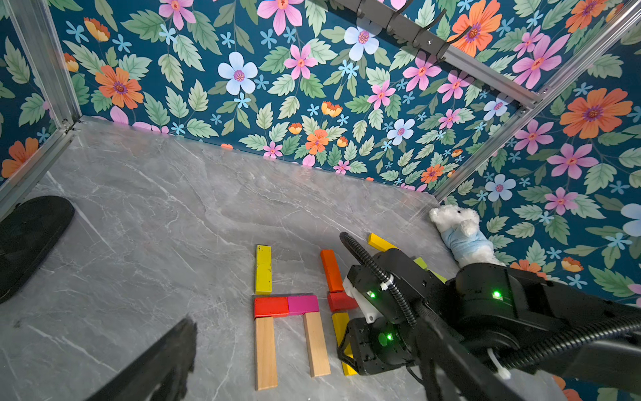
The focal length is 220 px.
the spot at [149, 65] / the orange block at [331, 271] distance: 22.5 in
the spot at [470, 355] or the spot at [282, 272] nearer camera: the spot at [470, 355]
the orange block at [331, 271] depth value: 19.0 in
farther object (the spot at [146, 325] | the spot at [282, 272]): the spot at [282, 272]
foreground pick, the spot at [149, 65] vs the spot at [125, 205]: the spot at [125, 205]
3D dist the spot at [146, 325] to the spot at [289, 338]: 8.5 in
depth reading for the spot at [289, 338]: 15.0 in
